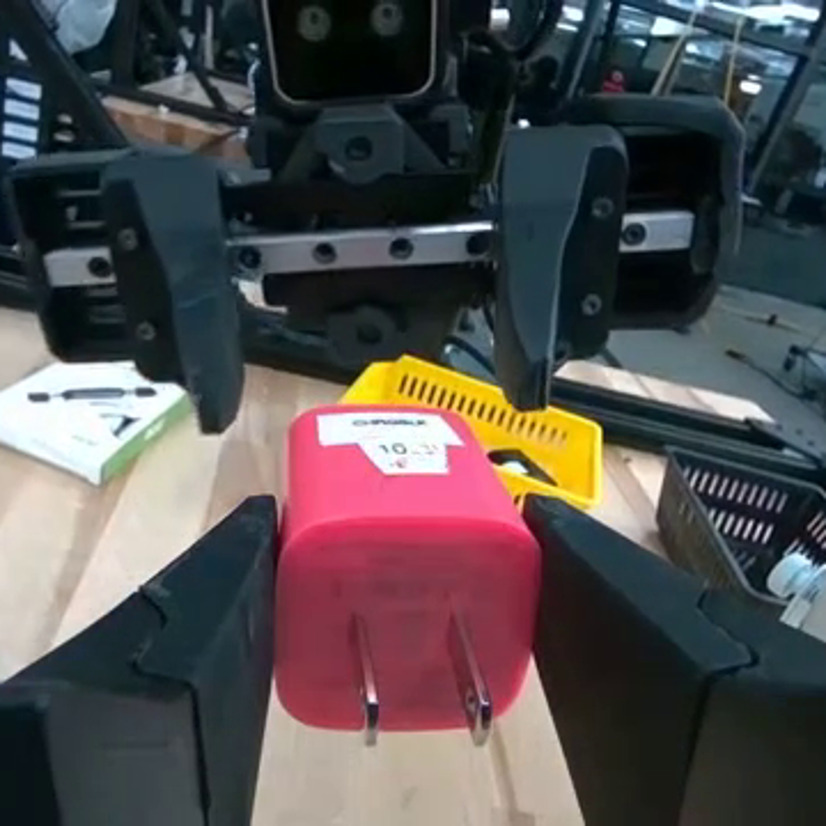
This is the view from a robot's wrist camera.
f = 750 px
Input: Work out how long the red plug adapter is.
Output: 1.8 inches.
